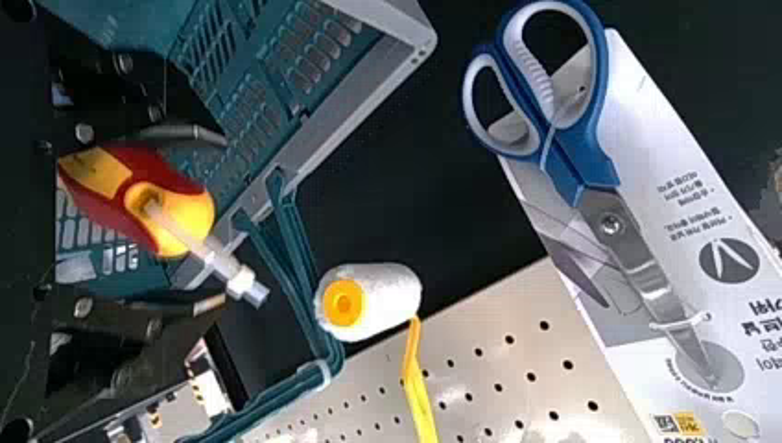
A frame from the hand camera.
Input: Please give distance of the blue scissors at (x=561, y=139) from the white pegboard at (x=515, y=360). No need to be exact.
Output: It's about 183 mm.
